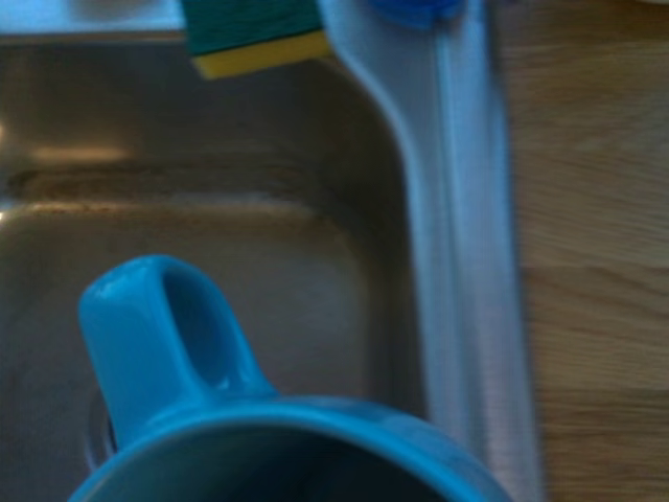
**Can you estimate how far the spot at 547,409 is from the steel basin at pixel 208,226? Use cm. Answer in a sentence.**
It comes to 16.8 cm.

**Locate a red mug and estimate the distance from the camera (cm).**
The camera can't see the red mug from here.

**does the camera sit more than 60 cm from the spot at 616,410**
No.

